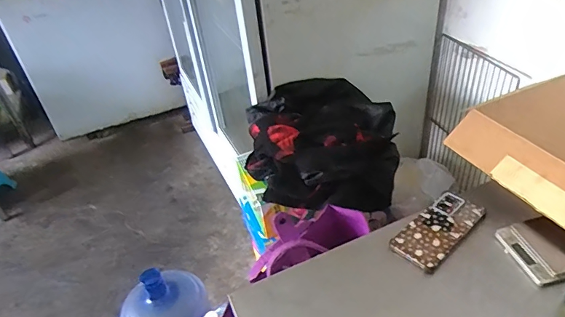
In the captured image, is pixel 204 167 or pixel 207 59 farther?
pixel 204 167

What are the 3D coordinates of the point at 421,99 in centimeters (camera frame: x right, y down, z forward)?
(43.7, -18.4, 134.7)

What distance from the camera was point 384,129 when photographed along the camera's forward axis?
1.08 m

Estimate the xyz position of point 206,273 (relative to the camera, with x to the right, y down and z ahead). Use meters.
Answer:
(-0.296, 0.446, 1.671)

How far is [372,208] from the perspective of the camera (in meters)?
1.02

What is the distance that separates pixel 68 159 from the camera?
2149mm

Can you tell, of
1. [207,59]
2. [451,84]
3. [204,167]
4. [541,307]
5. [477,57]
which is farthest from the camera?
[204,167]

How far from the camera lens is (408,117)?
1.35 meters

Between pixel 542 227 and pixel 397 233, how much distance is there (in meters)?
0.23

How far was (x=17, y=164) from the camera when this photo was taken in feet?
7.45

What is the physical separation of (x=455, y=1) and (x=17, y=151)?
7.166 feet

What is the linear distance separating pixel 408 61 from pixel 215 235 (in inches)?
43.87

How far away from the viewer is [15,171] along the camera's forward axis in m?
2.26

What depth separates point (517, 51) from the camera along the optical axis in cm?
101.6

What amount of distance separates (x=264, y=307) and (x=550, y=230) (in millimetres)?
460

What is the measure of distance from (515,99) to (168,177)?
174.7 cm

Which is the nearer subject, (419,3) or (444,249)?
(444,249)

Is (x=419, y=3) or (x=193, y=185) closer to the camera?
(x=419, y=3)

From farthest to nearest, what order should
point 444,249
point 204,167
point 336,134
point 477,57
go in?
point 204,167 → point 477,57 → point 336,134 → point 444,249

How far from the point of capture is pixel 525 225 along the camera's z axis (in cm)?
69.2

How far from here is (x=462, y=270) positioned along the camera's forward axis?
649mm

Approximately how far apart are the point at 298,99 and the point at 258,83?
4.30 inches

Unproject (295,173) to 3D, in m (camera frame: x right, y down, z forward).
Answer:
(0.030, 0.035, 1.007)
